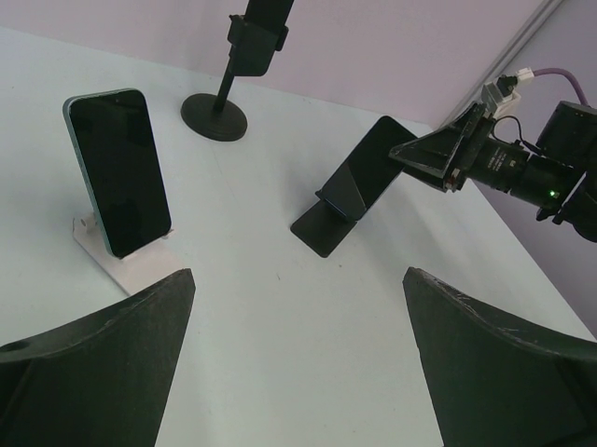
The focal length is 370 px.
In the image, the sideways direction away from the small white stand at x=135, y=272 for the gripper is right.
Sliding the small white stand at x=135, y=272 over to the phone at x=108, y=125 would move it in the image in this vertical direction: up.
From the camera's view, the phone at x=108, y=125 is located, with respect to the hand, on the left.
